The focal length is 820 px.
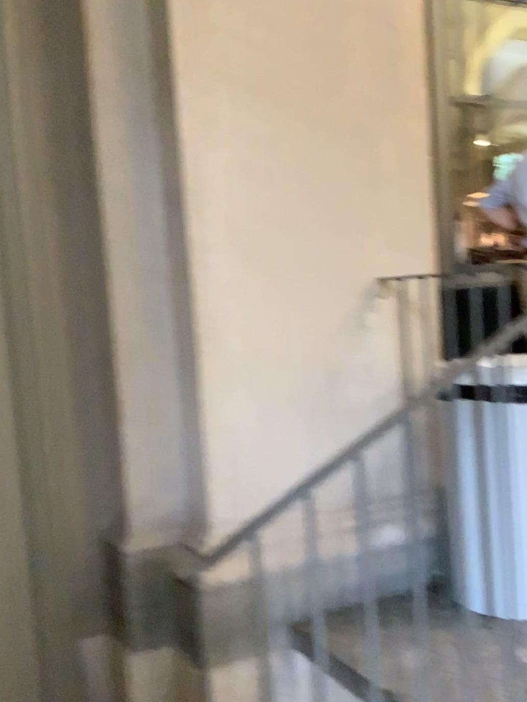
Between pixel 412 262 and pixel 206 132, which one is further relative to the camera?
pixel 412 262

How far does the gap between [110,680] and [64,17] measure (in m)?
2.00

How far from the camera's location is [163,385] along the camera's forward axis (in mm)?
2460

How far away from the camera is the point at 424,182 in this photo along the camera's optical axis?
2737mm

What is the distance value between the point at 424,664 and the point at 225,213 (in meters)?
1.35

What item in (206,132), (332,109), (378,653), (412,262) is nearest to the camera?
(378,653)

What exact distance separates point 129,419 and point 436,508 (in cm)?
100

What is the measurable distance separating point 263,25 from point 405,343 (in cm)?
110

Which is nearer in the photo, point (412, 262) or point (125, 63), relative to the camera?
point (125, 63)

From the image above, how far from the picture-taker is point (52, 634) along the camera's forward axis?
2.48 metres

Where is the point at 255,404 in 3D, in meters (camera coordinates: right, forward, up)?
(-0.02, 2.47, -0.16)

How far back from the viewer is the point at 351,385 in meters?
2.61

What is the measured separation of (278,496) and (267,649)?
44 cm

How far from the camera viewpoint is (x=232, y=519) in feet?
7.92

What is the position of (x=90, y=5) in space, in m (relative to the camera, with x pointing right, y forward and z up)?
(-0.50, 2.43, 1.01)

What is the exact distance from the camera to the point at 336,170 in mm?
2565

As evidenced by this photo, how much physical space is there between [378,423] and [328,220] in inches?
26.2

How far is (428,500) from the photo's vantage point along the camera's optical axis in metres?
2.60

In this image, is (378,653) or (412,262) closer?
(378,653)

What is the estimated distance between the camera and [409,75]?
266cm

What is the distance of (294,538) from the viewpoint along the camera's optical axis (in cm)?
249

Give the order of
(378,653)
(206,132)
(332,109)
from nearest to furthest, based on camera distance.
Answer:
(378,653) → (206,132) → (332,109)

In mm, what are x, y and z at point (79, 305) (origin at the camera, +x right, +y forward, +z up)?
(-570, 2575, 142)
